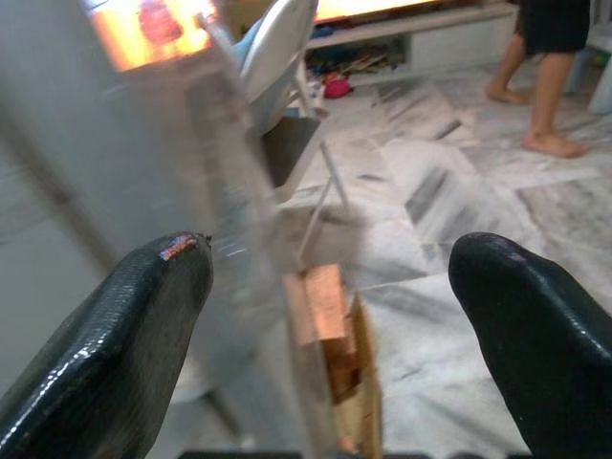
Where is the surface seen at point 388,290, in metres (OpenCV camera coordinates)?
(0.227, 0.172, 1.088)

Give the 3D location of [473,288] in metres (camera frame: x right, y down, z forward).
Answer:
(0.040, 0.014, 0.092)

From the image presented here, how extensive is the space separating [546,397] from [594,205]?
4.749 feet

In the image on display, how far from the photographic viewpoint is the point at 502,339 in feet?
0.268

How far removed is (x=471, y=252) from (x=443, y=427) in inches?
33.77

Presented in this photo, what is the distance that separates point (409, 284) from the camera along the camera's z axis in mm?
1091

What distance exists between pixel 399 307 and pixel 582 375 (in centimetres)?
101.3

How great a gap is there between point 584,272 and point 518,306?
118.9 centimetres

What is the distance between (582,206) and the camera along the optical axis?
4.022ft

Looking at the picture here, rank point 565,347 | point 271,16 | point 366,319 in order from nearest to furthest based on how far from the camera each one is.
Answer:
point 565,347 → point 271,16 → point 366,319

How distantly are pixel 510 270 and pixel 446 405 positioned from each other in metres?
0.884

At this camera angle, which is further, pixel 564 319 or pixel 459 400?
pixel 459 400

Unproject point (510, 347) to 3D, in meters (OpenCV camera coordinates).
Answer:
(0.041, 0.024, 0.079)

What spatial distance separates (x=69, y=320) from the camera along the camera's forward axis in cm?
6.2

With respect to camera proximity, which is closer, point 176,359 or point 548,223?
point 176,359

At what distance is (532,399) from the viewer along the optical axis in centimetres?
7.2

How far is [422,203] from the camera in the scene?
1.360 m

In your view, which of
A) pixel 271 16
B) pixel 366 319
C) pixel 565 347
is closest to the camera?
pixel 565 347

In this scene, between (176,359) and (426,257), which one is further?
(426,257)

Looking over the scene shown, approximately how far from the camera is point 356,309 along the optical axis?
3.331 feet

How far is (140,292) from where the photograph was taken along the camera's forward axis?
66 millimetres

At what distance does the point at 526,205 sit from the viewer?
126.9 centimetres

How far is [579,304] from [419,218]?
1278 millimetres
